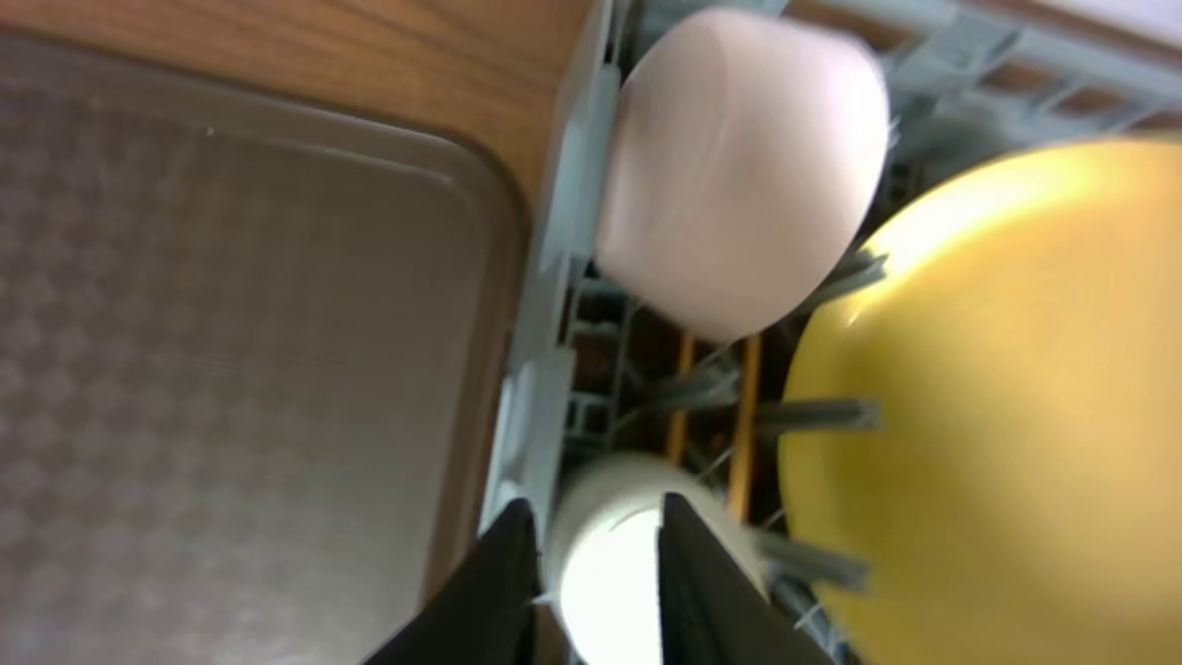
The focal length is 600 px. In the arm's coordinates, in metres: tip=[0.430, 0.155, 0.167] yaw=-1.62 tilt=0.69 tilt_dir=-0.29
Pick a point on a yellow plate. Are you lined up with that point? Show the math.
Yellow plate: at (1003, 501)
Where the gripper would land if lowered straight down: (510, 500)
Offset right in the image ≈ 0.159 m
Offset up in the image ≈ 0.003 m
Image right, in the arm's axes = (cos(yaw), sin(yaw)) = (cos(-1.62), sin(-1.62)) = (-0.049, -0.999)
Image up, in the arm's axes = (-sin(yaw), cos(yaw)) = (0.999, -0.049)
Move = offset right × image right + offset up × image up = 0.159 × (-0.049, -0.999) + 0.003 × (0.999, -0.049) = (-0.005, -0.159) m
Target = tip + move = (0.430, 0.155) + (-0.005, -0.159) = (0.425, -0.004) m
Distance to move = √((-0.005)² + (-0.159)²) = 0.159 m
Lined up (within 0.02 m)? 0.159 ≥ 0.02, so no
